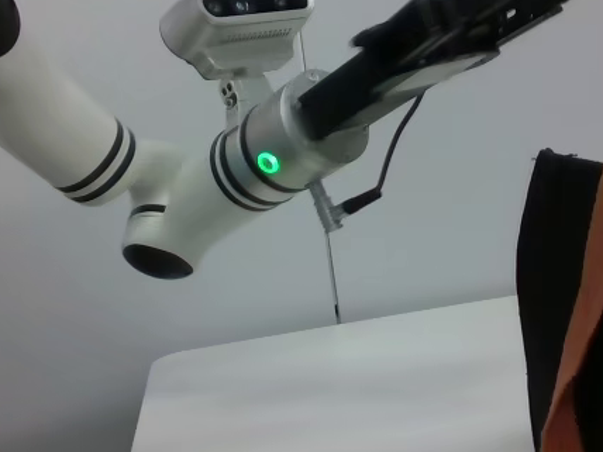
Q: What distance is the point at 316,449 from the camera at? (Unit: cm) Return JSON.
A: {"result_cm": 58.3}
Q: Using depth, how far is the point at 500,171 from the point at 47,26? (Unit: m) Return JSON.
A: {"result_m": 0.474}
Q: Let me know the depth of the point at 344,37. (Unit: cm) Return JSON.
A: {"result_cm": 84.4}
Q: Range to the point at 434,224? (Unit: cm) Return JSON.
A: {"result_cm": 88.6}
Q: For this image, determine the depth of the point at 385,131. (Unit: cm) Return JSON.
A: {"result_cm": 86.7}
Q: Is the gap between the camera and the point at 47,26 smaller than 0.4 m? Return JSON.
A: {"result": false}
